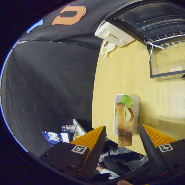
(1) Distance of point (85, 65) from camera < 60 centimeters?
Solution: No
(2) Say the depth of point (116, 137). (in cm)
Solution: The camera is 29.5 centimeters from point (116, 137).
(3) How far is point (137, 112) away from point (116, 137) in cm?
Solution: My estimate is 16.9 centimeters.
(4) How far back from the lens is point (177, 127) in cm?
Solution: Roughly 9.8 centimeters.
(5) Relative to the camera, is point (60, 49) farther off than point (137, 112)?
Solution: Yes
(6) Compared with point (171, 47), is point (99, 88) closer to the camera?
Solution: No
(7) Give me the direct distance from point (85, 65) to point (99, 88). (in cm)
Solution: Close to 52.1 centimeters.
